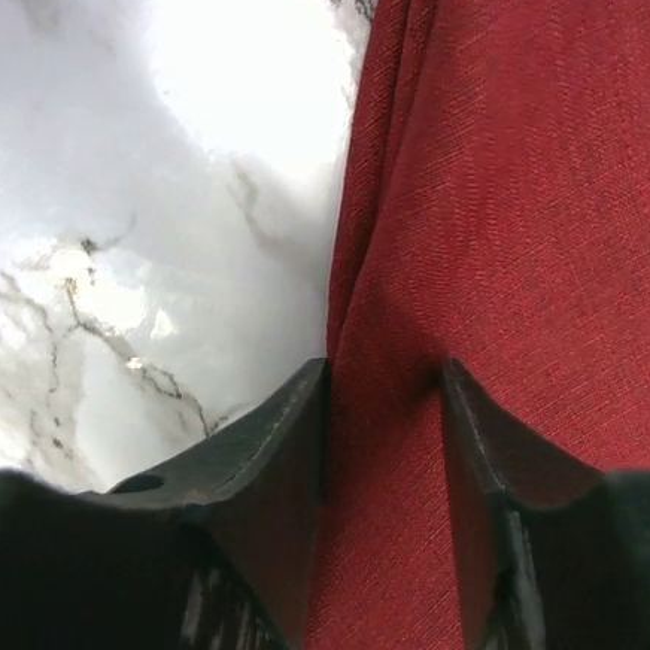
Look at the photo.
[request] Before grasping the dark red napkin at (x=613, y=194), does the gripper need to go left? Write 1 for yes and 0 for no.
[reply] 0
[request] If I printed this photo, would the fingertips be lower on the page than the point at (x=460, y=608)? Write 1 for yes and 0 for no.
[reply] 0.
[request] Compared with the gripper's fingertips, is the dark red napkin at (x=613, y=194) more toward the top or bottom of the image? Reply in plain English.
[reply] The dark red napkin at (x=613, y=194) is nearer the top of the image than the gripper's fingertips.
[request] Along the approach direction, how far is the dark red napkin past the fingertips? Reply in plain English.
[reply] Ignoring sideways offset, the dark red napkin is ahead of the fingertips along the gripper's pointing direction by 0.039 metres.
